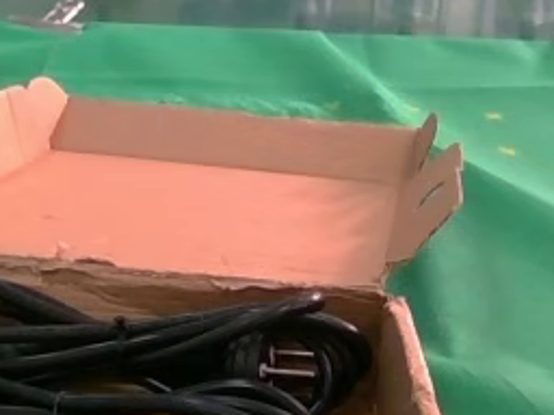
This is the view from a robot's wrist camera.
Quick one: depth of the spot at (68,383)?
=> 32.1 centimetres.
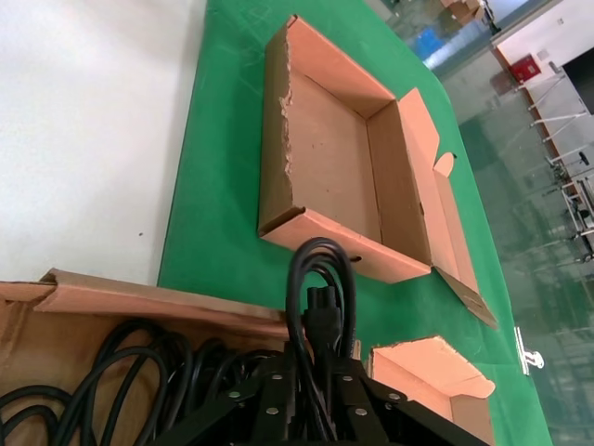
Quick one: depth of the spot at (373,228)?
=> 40.9 centimetres.
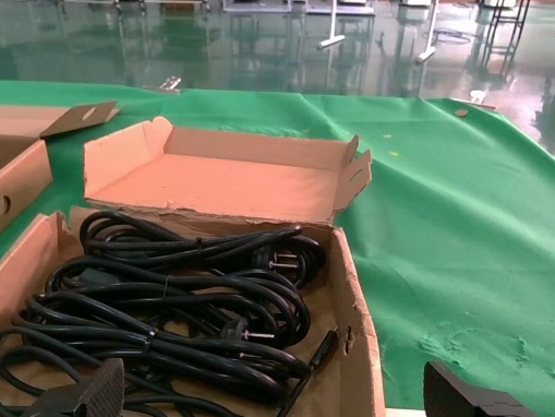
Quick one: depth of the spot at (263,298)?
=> 28.7 centimetres.
